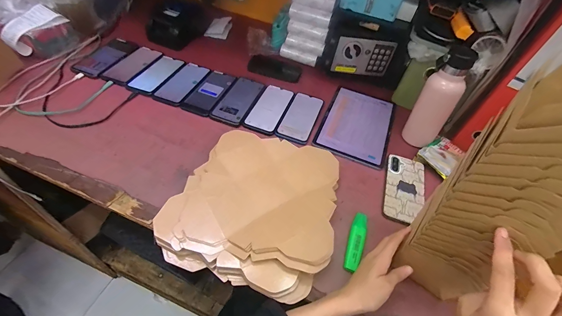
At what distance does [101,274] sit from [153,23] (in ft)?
3.25

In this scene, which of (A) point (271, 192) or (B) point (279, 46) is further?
(B) point (279, 46)

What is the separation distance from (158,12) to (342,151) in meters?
0.65

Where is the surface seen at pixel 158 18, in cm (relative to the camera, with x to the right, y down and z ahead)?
(-34.8, -39.5, 75.2)

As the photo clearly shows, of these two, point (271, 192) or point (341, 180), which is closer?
point (271, 192)

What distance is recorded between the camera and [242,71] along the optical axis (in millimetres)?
959

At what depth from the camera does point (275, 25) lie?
787 mm

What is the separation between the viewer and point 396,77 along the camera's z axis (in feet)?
2.53

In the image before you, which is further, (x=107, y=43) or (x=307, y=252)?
(x=107, y=43)

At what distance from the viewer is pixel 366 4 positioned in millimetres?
667

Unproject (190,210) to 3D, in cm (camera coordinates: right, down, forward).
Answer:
(-15.0, 8.7, 44.0)

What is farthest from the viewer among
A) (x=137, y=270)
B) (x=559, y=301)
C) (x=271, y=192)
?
(x=137, y=270)

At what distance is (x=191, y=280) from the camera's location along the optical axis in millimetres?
940

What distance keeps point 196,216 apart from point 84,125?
0.35 meters

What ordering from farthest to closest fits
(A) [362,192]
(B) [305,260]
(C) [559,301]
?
(A) [362,192]
(B) [305,260]
(C) [559,301]

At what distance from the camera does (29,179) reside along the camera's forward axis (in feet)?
2.05

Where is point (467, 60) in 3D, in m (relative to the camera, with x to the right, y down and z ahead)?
(0.338, -0.177, 0.480)

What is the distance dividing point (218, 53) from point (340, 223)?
68.2 cm

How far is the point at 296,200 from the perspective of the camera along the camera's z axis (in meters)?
0.47

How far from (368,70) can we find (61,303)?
4.408ft

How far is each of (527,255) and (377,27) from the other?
61.4 centimetres

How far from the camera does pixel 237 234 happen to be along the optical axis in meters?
0.42

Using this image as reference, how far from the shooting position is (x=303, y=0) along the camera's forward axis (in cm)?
69.4
